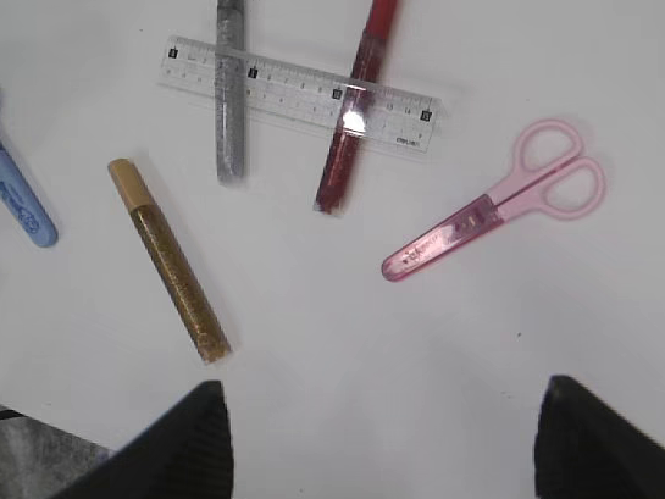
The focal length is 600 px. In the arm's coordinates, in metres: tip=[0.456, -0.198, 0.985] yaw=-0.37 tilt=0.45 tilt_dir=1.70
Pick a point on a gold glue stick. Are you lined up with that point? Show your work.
Gold glue stick: pixel (200, 320)
Spot straight below the gripper: (457, 306)
Offset right in the image ≈ -0.141 m
Offset up in the image ≈ -0.010 m
Image right, in the arm's axes = (cos(yaw), sin(yaw)) = (cos(-0.37), sin(-0.37)) = (0.932, -0.362)
Image up, in the arm's axes = (-sin(yaw), cos(yaw)) = (0.362, 0.932)
Move = offset right × image right + offset up × image up = -0.141 × (0.932, -0.362) + (-0.010) × (0.362, 0.932) = (-0.135, 0.042) m
Target = tip + move = (0.456, -0.198) + (-0.135, 0.042) = (0.321, -0.156) m
Distance to move = √((-0.135)² + 0.042²) = 0.141 m
Lined up (within 0.02 m)? 0.141 ≥ 0.02, so no
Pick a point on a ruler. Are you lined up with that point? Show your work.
Ruler: pixel (300, 94)
Spot straight below the gripper: (457, 306)
Offset right in the image ≈ -0.085 m
Offset up in the image ≈ 0.114 m
Image right, in the arm's axes = (cos(yaw), sin(yaw)) = (cos(-0.37), sin(-0.37)) = (0.932, -0.362)
Image up, in the arm's axes = (-sin(yaw), cos(yaw)) = (0.362, 0.932)
Move = offset right × image right + offset up × image up = -0.085 × (0.932, -0.362) + 0.114 × (0.362, 0.932) = (-0.038, 0.137) m
Target = tip + move = (0.456, -0.198) + (-0.038, 0.137) = (0.418, -0.061) m
Distance to move = √((-0.038)² + 0.137²) = 0.142 m
Lined up (within 0.02 m)? 0.142 ≥ 0.02, so no
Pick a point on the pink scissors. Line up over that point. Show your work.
Pink scissors: pixel (520, 194)
Spot straight below the gripper: (457, 306)
Offset right in the image ≈ 0.032 m
Offset up in the image ≈ 0.059 m
Image right, in the arm's axes = (cos(yaw), sin(yaw)) = (cos(-0.37), sin(-0.37)) = (0.932, -0.362)
Image up, in the arm's axes = (-sin(yaw), cos(yaw)) = (0.362, 0.932)
Move = offset right × image right + offset up × image up = 0.032 × (0.932, -0.362) + 0.059 × (0.362, 0.932) = (0.051, 0.043) m
Target = tip + move = (0.456, -0.198) + (0.051, 0.043) = (0.507, -0.155) m
Distance to move = √(0.051² + 0.043²) = 0.067 m
Lined up already (within 0.02 m)? 0.067 ≥ 0.02, so no
